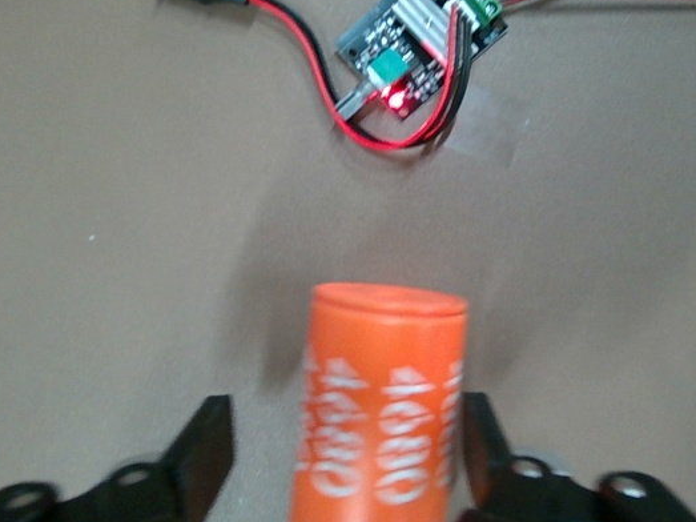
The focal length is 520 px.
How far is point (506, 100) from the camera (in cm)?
17.8
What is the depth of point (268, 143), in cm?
17.7
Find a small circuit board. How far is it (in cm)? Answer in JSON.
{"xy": [395, 47], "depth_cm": 17.1}
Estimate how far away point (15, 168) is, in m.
0.176
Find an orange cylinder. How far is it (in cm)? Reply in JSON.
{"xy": [383, 353], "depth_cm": 12.3}
